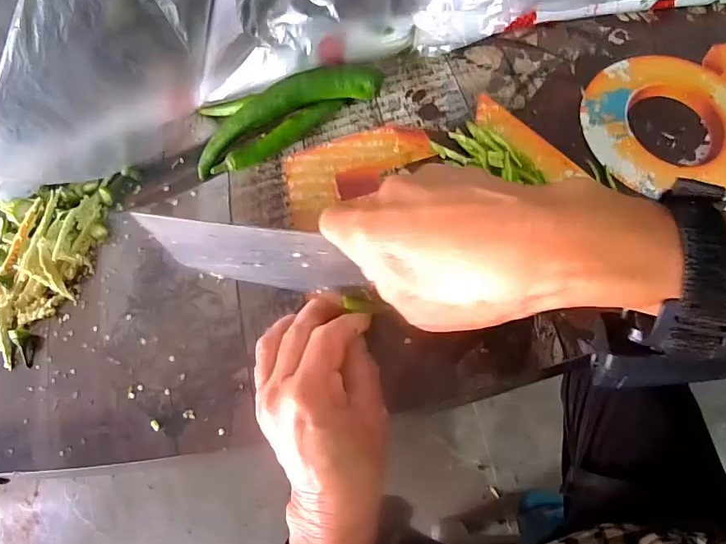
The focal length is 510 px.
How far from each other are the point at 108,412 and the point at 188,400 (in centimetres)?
7.4

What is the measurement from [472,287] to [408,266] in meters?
0.03

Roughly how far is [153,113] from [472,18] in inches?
11.07

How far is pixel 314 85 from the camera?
0.37 meters

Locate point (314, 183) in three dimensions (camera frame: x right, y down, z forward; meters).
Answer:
(-0.036, -0.064, 0.363)

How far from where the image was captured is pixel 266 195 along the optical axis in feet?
1.21

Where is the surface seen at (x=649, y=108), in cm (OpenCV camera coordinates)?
(21.5, -12.2, 32.2)

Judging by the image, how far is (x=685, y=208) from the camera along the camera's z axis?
0.15 metres

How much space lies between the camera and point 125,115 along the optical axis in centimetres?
40.6

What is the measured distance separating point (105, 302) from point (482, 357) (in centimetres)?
29.1

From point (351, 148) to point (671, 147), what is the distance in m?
0.24

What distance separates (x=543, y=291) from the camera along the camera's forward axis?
163 millimetres

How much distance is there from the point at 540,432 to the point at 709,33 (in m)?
0.81

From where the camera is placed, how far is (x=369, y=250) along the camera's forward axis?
0.21m

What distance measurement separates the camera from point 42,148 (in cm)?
43.6

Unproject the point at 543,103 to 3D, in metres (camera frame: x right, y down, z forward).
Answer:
(0.133, -0.124, 0.344)

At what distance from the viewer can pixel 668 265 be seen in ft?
0.48

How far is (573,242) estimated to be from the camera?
159 millimetres
